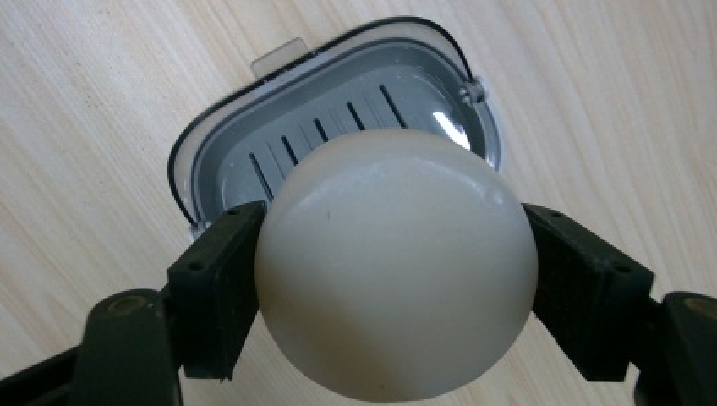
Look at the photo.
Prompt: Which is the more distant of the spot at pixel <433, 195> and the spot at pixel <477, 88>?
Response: spot at pixel <477, 88>

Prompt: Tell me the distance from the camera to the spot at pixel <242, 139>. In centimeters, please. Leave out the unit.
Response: 18.1

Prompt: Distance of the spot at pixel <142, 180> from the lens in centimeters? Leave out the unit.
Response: 18.4

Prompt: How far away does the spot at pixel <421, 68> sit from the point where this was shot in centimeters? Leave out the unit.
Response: 18.0

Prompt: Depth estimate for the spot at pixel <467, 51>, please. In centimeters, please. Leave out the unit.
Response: 18.3

